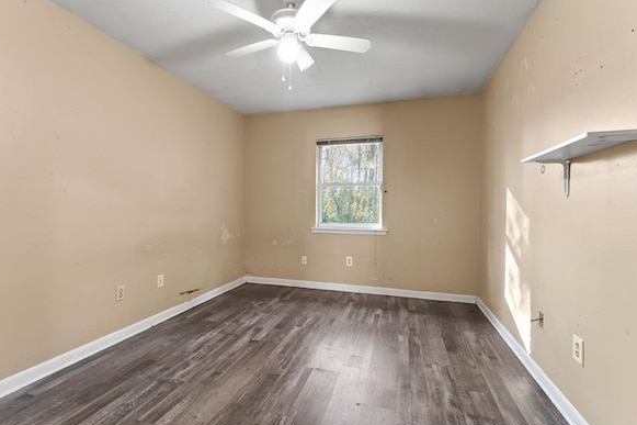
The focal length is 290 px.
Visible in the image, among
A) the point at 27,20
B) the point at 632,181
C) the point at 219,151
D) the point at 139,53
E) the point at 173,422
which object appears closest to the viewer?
the point at 632,181

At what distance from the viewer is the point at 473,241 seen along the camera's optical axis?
3.42 meters

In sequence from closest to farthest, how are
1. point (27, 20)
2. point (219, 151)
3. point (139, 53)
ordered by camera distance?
1. point (27, 20)
2. point (139, 53)
3. point (219, 151)

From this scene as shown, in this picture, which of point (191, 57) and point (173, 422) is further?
point (191, 57)

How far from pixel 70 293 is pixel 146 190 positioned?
101 cm

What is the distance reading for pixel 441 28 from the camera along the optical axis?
2.16 meters

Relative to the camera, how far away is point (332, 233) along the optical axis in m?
3.90

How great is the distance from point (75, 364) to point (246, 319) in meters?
1.31

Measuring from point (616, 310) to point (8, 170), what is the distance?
321cm

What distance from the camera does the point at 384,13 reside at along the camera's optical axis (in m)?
2.01

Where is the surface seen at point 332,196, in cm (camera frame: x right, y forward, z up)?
(19, 399, 23)

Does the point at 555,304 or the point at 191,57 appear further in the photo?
the point at 191,57

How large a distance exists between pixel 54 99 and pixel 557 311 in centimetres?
345

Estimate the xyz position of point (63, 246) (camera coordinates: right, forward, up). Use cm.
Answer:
(-177, 199, -24)

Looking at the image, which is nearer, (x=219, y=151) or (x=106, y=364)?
(x=106, y=364)

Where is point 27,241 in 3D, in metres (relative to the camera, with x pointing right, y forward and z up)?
(-1.82, 1.80, -0.18)

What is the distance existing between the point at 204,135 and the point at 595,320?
363 centimetres

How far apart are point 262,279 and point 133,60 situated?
9.65 feet

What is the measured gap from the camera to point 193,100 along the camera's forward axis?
3.24m

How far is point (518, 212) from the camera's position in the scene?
2264 millimetres

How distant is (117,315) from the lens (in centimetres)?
238

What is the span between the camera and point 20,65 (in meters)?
1.77

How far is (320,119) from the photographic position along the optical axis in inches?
155
